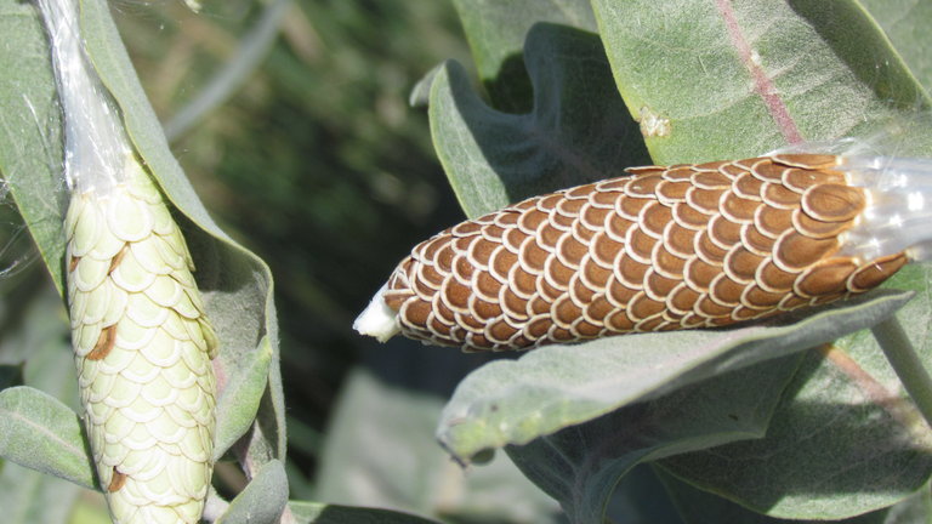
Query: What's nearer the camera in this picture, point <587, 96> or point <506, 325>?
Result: Point <506, 325> is nearer the lens.
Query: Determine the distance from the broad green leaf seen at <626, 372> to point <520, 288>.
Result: It's about 0.020 meters.
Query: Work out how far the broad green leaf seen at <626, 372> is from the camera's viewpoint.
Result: 0.190 meters, roughly.
